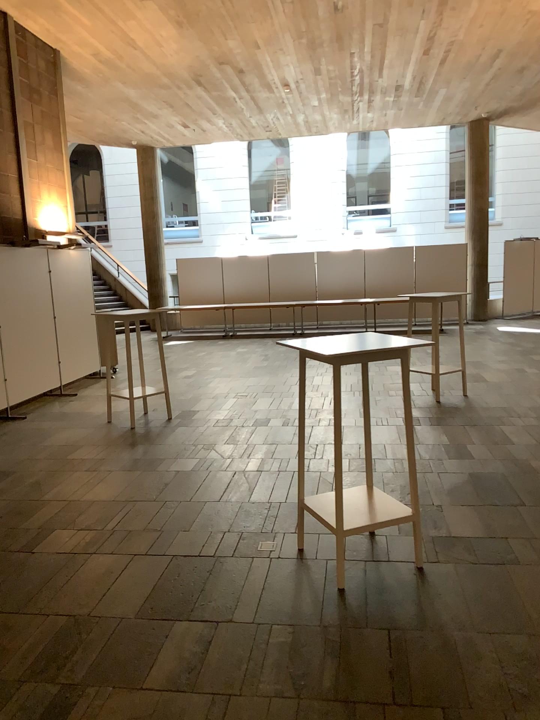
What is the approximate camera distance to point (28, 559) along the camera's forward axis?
10.9ft

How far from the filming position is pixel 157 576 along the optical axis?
3.11 metres

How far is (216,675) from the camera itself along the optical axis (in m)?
2.34

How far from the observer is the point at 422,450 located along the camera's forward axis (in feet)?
16.2

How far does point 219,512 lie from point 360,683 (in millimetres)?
1786

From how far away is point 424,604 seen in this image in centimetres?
275

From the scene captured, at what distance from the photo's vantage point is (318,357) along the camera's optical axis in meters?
2.93

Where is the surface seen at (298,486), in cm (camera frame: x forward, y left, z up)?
(326, -16, -73)

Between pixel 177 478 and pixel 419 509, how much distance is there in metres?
1.81

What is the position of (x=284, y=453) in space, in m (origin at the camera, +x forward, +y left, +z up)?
(4.97, -0.13, -0.84)

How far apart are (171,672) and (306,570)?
96 centimetres

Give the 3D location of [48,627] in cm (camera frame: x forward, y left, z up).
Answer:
(270, 99, -124)

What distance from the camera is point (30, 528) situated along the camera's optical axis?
12.2ft

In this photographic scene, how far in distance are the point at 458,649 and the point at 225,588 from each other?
3.71 feet

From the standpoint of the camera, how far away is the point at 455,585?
290 centimetres

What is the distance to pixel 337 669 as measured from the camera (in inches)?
92.1
